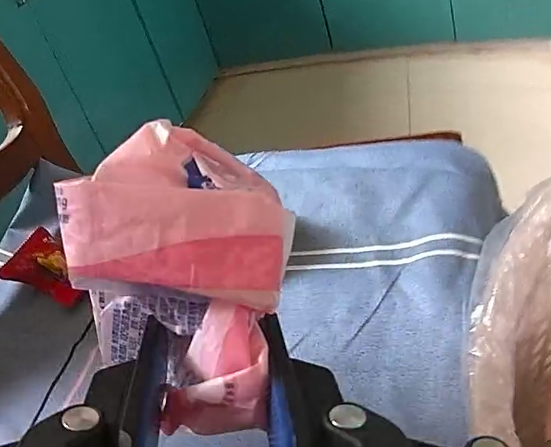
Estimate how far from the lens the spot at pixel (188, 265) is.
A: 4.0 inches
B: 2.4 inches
A
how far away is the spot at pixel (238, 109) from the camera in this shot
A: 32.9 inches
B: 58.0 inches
B
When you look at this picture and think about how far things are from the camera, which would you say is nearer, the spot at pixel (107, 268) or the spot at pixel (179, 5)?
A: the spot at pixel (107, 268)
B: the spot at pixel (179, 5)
A
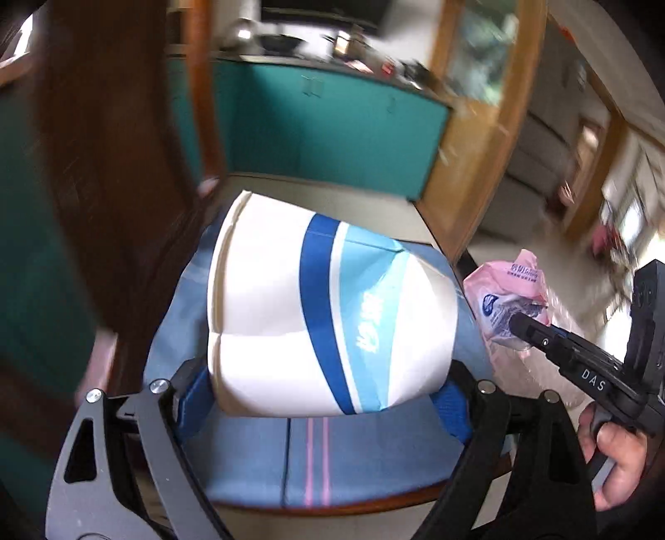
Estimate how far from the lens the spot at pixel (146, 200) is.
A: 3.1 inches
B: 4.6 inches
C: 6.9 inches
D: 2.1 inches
C
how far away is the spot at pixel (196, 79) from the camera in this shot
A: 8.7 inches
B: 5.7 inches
A
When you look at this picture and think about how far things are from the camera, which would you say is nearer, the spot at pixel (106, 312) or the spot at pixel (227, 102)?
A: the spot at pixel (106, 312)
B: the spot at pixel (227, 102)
A
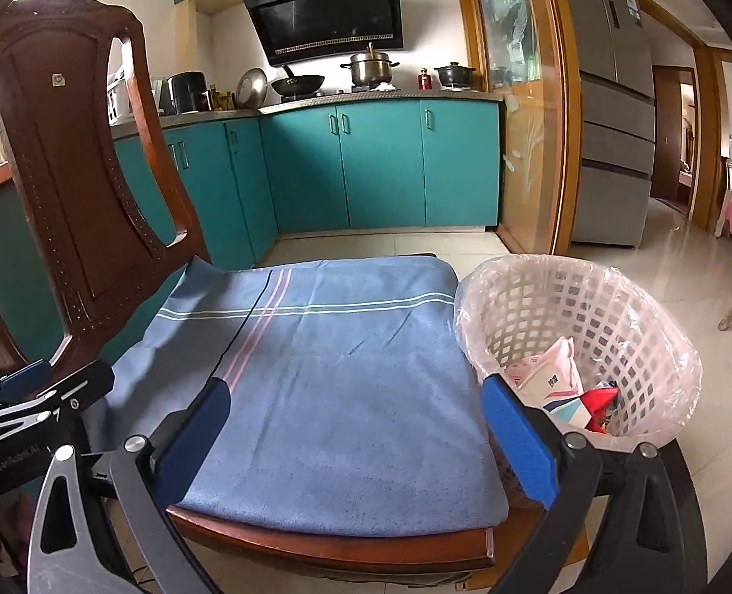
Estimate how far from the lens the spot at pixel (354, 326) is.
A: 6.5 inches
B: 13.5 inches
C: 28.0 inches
B
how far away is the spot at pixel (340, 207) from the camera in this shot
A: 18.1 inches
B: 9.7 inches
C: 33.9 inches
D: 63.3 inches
D
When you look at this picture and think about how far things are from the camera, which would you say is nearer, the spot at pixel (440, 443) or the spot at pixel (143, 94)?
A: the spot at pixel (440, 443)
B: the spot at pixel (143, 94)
A
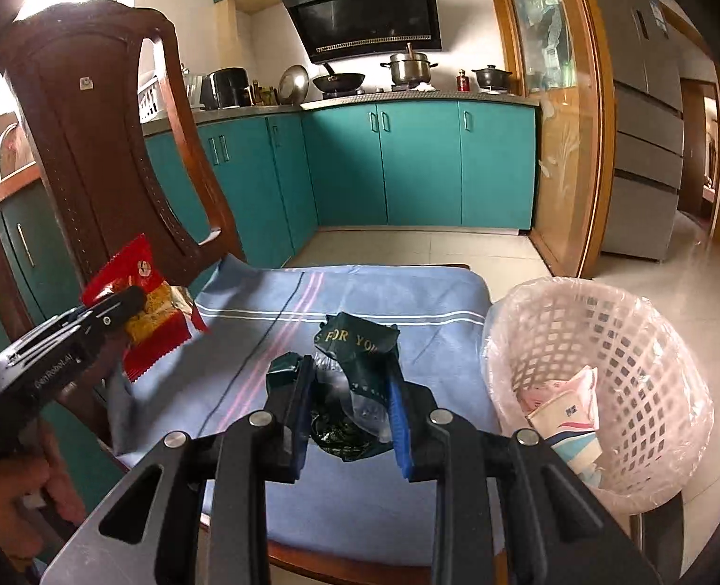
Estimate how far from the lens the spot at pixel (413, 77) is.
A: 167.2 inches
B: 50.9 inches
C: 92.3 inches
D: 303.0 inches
B
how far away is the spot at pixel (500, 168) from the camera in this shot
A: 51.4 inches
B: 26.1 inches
A
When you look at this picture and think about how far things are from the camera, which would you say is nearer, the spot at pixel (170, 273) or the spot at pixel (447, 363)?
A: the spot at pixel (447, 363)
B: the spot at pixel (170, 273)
A
